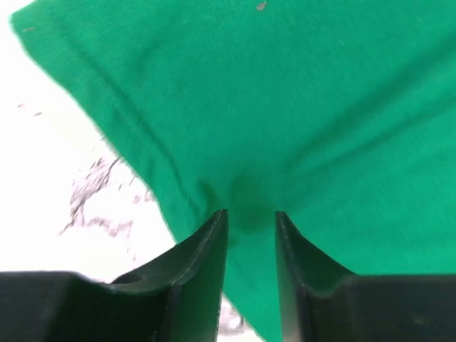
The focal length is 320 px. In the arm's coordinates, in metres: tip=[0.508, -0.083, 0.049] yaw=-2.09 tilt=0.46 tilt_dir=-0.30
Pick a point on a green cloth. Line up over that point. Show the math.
Green cloth: pixel (354, 105)
Going straight down, the gripper lands at: (254, 202)
Error right in the picture ≈ 0.044 m
Error up in the picture ≈ 0.050 m
Picture right, in the arm's axes = (cos(yaw), sin(yaw)) = (cos(-2.09), sin(-2.09)) = (-0.496, -0.868)
Picture up, in the arm's axes = (-sin(yaw), cos(yaw)) = (0.868, -0.496)
Move = error right × picture right + error up × picture up = 0.044 × (-0.496, -0.868) + 0.050 × (0.868, -0.496) = (0.022, -0.063) m
Goal = tip + move = (0.508, -0.083) + (0.022, -0.063) = (0.530, -0.146) m
Length of the move = √(0.022² + (-0.063)²) = 0.067 m
Already lined up (within 0.02 m)? 0.067 ≥ 0.02, so no
